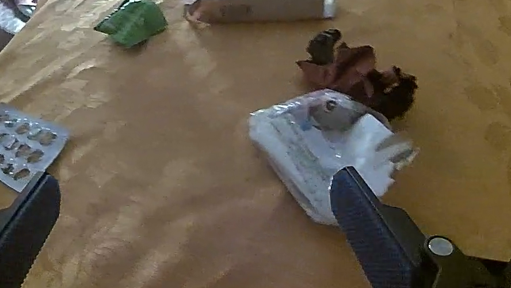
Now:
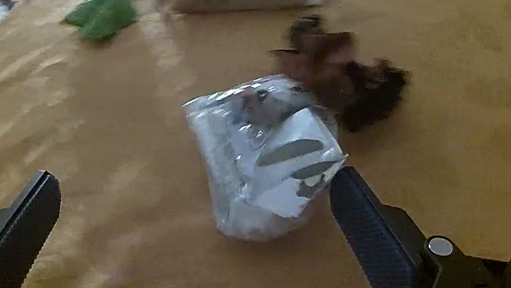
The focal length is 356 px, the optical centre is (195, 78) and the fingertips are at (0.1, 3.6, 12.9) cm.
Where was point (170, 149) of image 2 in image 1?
[215, 145]
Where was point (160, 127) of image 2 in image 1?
[204, 126]
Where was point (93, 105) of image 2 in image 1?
[135, 107]
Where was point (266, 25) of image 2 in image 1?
[286, 35]
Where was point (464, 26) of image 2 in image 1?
[463, 36]
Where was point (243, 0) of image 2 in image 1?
[265, 12]
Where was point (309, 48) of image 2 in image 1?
[335, 60]
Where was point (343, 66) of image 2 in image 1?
[365, 74]
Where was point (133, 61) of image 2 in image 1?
[169, 67]
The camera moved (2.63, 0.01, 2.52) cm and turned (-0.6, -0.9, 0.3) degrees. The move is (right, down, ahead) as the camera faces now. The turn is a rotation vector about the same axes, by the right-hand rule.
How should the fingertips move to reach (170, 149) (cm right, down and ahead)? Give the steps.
Match in image 1: (215, 145)
Lens distortion: small
With the camera's turn undone = (215, 145) rotated by (0.6, 0.9, -0.3) degrees = (221, 141)
Parallax in x = 221 - 170 = 51 px
Pixels from centre = 221 - 195 = 26 px
Depth = (focal length * move right - pixels from centre * move ahead) / parallax = (356 * 2.63 - 26 * 2.52) / 51 = (936.28 - 65.52) / 51 = 870.76 / 51 = 17.1 cm
Right of the camera = (x - centre x) * depth / focal length = (170 - 195) * 17.1 / 356 = -1.2 cm
Down from the camera = (y - centre y) * depth / focal length = (149 - 78) * 17.1 / 356 = 3.4 cm
From the fingertips = (right, down, depth) - fingertips = (-1.2, 3.4, 17.1) - (0.1, 3.6, 12.9) = (-1.3, -0.2, 4.2) cm
Between the fingers? no
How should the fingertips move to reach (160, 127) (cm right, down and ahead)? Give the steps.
Match in image 1: (204, 126)
Lens distortion: small
With the camera's turn undone = (204, 126) rotated by (0.6, 0.9, -0.3) degrees = (210, 122)
Parallax in x = 210 - 160 = 50 px
Pixels from centre = 210 - 195 = 15 px
Depth = (focal length * move right - pixels from centre * move ahead) / parallax = (356 * 2.63 - 15 * 2.52) / 50 = (936.28 - 37.8) / 50 = 898.48 / 50 = 18.0 cm
Right of the camera = (x - centre x) * depth / focal length = (160 - 195) * 18.0 / 356 = -1.8 cm
Down from the camera = (y - centre y) * depth / focal length = (127 - 78) * 18.0 / 356 = 2.5 cm
From the fingertips = (right, down, depth) - fingertips = (-1.8, 2.5, 18.0) - (0.1, 3.6, 12.9) = (-1.9, -1.1, 5.1) cm
Between the fingers? no
